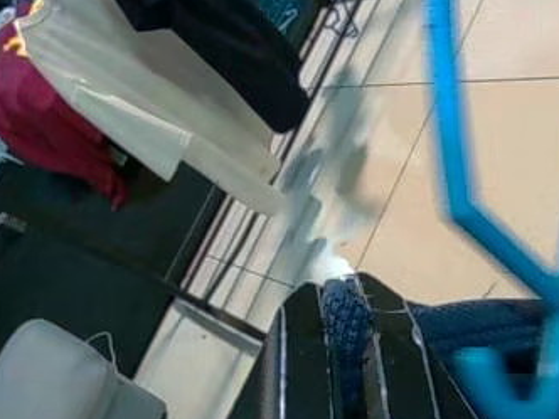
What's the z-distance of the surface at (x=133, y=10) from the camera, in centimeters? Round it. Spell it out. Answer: one hundred twenty-four centimetres
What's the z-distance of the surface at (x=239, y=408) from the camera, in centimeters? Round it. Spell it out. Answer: eight centimetres
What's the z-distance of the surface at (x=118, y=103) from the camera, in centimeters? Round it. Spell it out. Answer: one hundred thirty-five centimetres
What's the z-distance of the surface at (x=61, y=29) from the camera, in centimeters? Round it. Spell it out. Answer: one hundred twenty-eight centimetres
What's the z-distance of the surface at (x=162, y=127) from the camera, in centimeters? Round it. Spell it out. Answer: one hundred thirty-nine centimetres
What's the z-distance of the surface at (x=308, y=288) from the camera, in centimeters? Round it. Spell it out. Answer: ten centimetres
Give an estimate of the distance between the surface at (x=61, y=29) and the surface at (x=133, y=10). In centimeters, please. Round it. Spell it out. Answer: fifteen centimetres
